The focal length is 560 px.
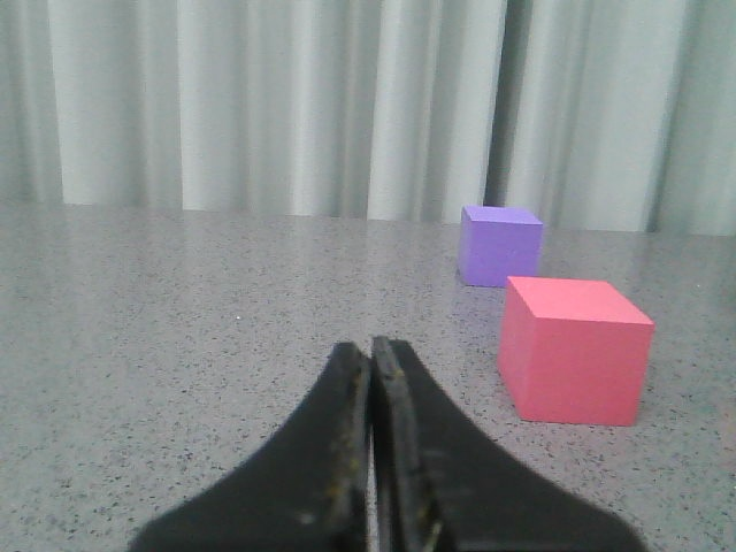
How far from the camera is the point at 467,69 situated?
67.7 cm

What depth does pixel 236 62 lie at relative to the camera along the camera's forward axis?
686 mm

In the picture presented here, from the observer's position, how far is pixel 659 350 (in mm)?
395

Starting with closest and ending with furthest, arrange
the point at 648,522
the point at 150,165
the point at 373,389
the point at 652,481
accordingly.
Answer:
the point at 373,389 → the point at 648,522 → the point at 652,481 → the point at 150,165

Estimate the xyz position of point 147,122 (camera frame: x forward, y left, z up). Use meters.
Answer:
(0.718, 0.280, 0.162)

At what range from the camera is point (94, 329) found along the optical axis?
37.8 centimetres

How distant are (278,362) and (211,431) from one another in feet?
0.245

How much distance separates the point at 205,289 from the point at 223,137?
0.304 metres

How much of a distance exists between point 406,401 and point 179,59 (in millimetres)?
653

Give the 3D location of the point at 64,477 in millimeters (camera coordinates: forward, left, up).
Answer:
(243, 130, -97)

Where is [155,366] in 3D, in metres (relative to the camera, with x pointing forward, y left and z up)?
(0.336, 0.126, -0.069)

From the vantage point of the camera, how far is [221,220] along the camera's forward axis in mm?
672

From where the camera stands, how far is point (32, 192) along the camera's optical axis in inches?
29.27

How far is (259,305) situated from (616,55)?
534 millimetres

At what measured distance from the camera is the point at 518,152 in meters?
0.707

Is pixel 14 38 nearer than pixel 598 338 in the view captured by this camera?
No

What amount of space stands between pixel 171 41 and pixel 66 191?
22.4cm

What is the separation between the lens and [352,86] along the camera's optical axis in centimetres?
70.4

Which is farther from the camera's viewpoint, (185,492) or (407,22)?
(407,22)

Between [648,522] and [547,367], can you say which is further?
[547,367]

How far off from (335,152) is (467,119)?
17.0cm

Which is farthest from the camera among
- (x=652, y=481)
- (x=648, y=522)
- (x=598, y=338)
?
(x=598, y=338)

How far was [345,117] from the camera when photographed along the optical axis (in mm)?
716
